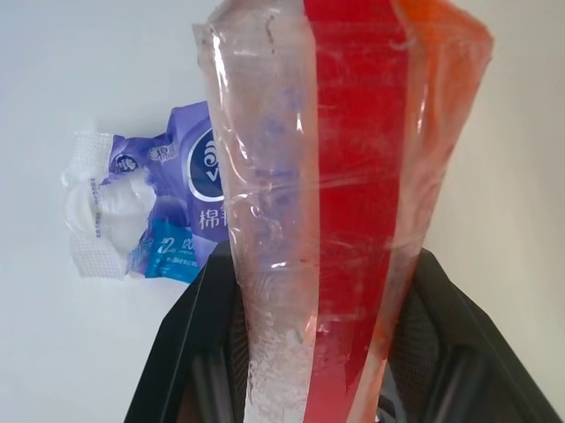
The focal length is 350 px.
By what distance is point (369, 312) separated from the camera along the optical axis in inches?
2.69

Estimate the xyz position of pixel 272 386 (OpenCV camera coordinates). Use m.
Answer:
(-0.003, 0.041, 0.083)

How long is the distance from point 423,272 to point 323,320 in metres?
0.02

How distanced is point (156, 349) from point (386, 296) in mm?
43

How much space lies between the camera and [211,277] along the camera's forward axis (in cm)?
7.3

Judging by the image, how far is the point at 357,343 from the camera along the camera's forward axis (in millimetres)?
72

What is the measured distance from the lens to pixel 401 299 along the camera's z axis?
0.230ft

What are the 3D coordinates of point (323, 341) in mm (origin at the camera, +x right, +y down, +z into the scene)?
(8, 26, 72)

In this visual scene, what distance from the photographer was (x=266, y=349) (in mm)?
75

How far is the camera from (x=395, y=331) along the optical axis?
76mm

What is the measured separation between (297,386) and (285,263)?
35 millimetres

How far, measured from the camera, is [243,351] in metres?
0.07

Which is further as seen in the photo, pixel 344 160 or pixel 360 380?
pixel 360 380

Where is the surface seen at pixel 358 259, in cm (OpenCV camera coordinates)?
(1.3, 0.8, 6.2)

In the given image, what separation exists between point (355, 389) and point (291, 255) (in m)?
0.04

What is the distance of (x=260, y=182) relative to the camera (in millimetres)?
62

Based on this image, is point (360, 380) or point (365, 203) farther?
point (360, 380)

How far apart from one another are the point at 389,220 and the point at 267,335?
1.37 inches

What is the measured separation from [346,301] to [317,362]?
0.02m

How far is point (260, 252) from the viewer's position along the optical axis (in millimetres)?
66
